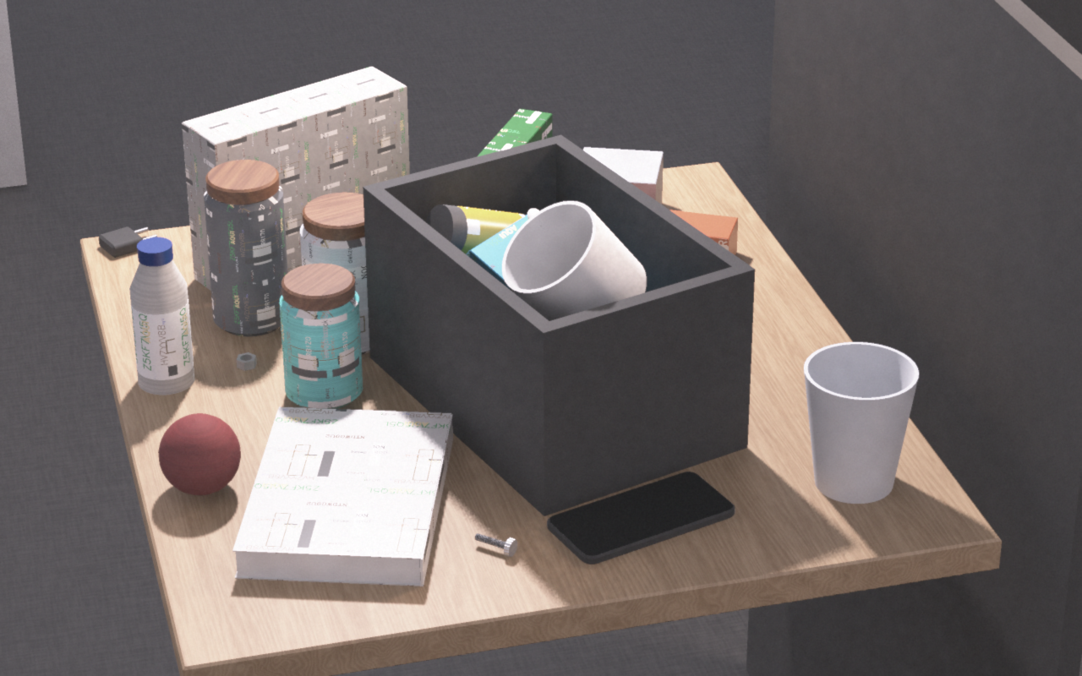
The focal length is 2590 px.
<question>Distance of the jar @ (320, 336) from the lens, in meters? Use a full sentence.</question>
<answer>Looking through the camera, the jar @ (320, 336) is about 2.19 m away.</answer>
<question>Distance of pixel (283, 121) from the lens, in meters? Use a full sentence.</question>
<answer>Looking through the camera, pixel (283, 121) is about 2.36 m away.</answer>
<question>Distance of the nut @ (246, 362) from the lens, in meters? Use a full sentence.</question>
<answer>Looking through the camera, the nut @ (246, 362) is about 2.29 m away.</answer>
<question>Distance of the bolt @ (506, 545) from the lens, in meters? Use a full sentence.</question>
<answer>Looking through the camera, the bolt @ (506, 545) is about 2.03 m away.</answer>
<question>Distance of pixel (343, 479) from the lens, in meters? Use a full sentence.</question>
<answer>Looking through the camera, pixel (343, 479) is about 2.09 m away.</answer>
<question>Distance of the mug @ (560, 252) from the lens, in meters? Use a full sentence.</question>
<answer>Looking through the camera, the mug @ (560, 252) is about 2.14 m away.</answer>
